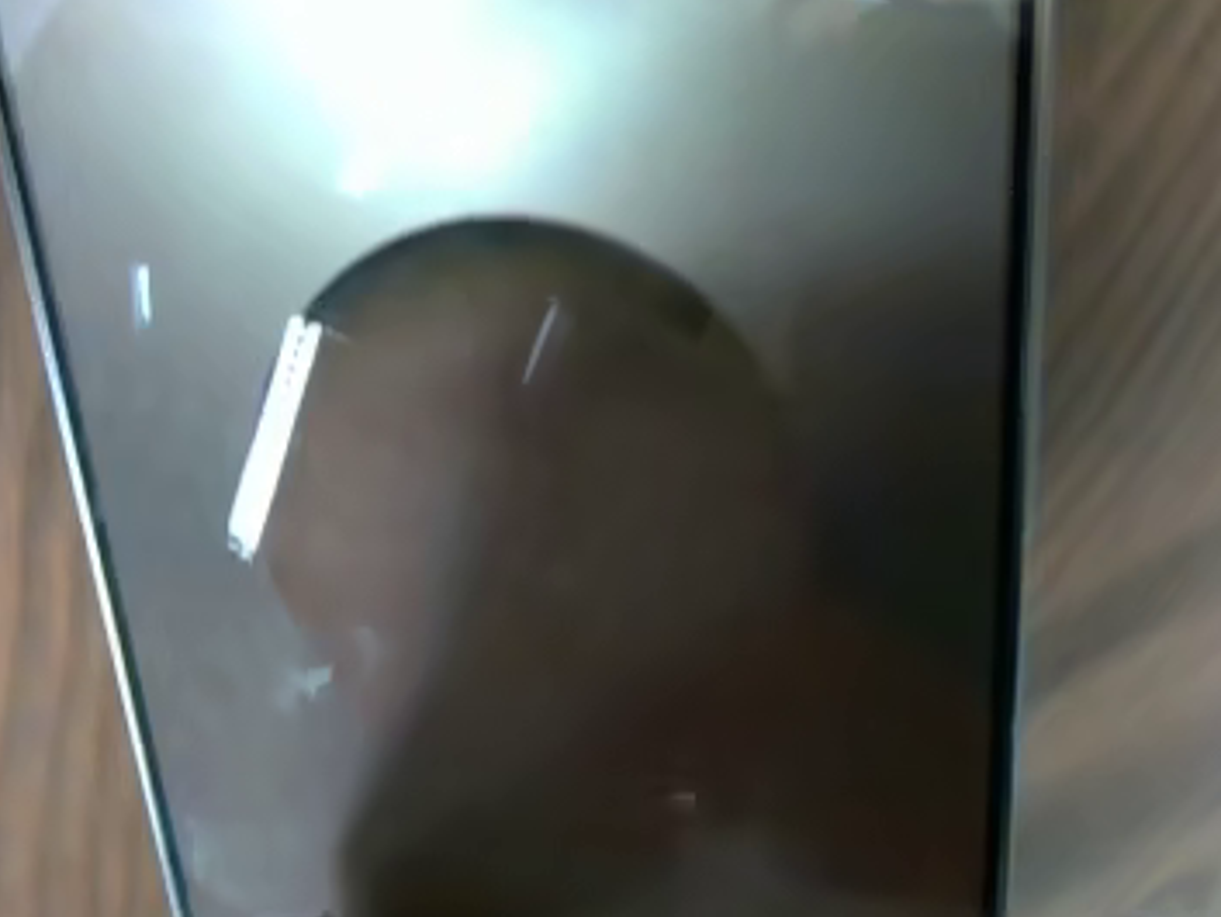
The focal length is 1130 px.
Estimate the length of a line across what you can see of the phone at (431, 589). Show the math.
Physical size ~ 22.0 cm
Edge pixels: (102, 589), (1018, 589)
Size in the image = 1018 - 102 = 916 px
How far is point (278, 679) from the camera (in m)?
0.244
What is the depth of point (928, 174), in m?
0.218
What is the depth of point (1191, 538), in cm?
32.4
